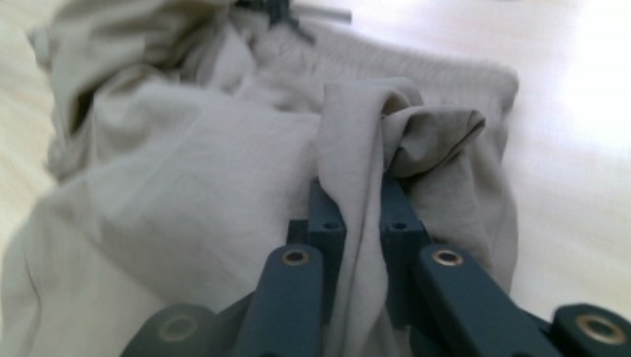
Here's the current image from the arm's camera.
Q1. How far away does the surface at column 486, row 36 sit from the point where this was shot?
a) 145 millimetres b) 292 millimetres c) 586 millimetres
A1. b)

Q2. How far away does the fabric at column 359, row 172 sit from the point where this was shot?
a) 55 millimetres b) 33 millimetres c) 90 millimetres d) 149 millimetres
A2. c)

Q3. How far away does the surface at column 316, row 23 sit from the point where this was shot?
a) 202 millimetres b) 301 millimetres
A3. b)

Q4. How far away does the surface at column 607, row 44 sit from the point where this was shot?
a) 459 millimetres b) 1338 millimetres c) 269 millimetres d) 784 millimetres
A4. c)

Q5. How far away does the surface at column 569, row 41 sit from the point where this was shot?
a) 276 millimetres b) 194 millimetres c) 96 millimetres d) 136 millimetres
A5. a)

Q6. How far away does the surface at column 210, row 52 sit from the point where this was shot?
a) 136 millimetres b) 269 millimetres
A6. b)

